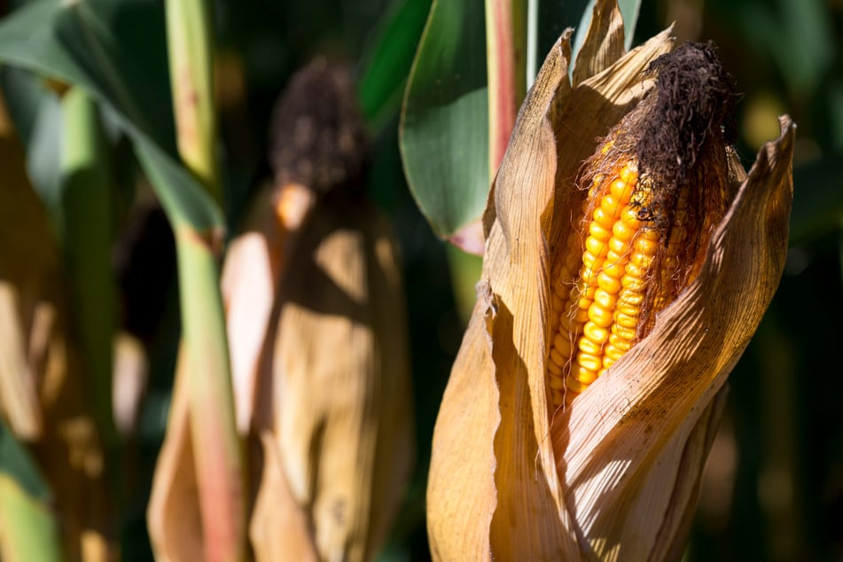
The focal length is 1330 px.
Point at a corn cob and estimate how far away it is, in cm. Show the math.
Pixel: (639, 222)
Edges: (554, 408), (711, 49)
Size in the image = sqrt((711 - 554)^2 + (408 - 49)^2) = 392 px
Physical size: about 13.1 cm
Distance = focal length * physical size / size in the image = 1330 * 13.1 / 392 = 44.4 cm
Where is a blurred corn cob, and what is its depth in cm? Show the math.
Pixel: (318, 337)
Edges: (311, 67), (325, 557)
Size in the image = sqrt((325 - 311)^2 + (557 - 67)^2) = 490 px
Physical size: about 22.4 cm
Distance = focal length * physical size / size in the image = 1330 * 22.4 / 490 = 60.8 cm
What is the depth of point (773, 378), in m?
0.806
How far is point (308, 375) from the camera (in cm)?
59.7
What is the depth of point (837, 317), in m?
0.832
